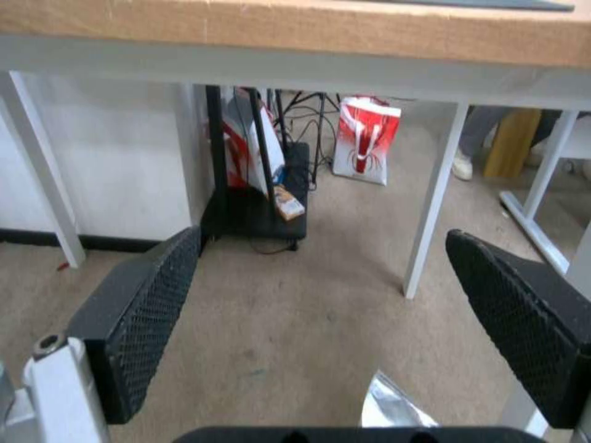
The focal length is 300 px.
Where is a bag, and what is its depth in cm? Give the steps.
Position in the image: (368, 122)
Endpoints: (338, 133), (390, 144)
Size in pixels = sqrt((390 - 338)^2 + (144 - 133)^2) = 53 px
True size ≈ 26.4 cm
Depth = focal length * true size / size in pixels = 300 * 26.4 / 53 = 149.4 cm
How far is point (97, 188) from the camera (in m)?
1.048
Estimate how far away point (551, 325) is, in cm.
7.4
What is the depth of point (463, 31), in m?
0.184
